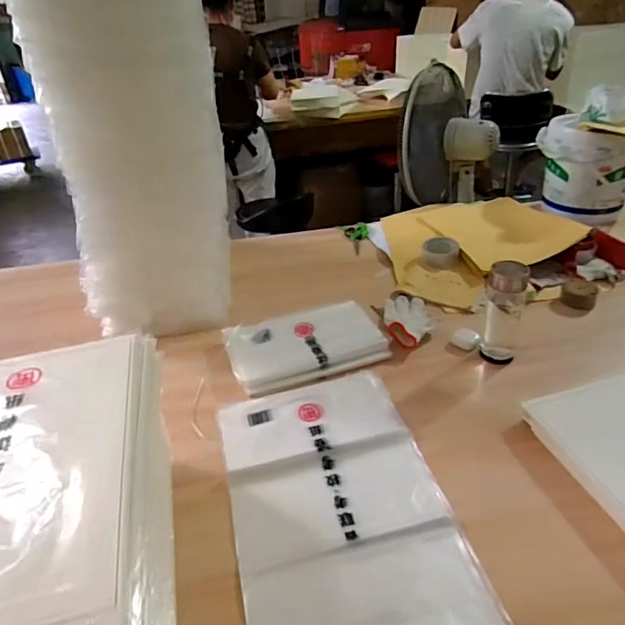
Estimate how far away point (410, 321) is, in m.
1.03
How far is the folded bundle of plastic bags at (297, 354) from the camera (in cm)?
98.9
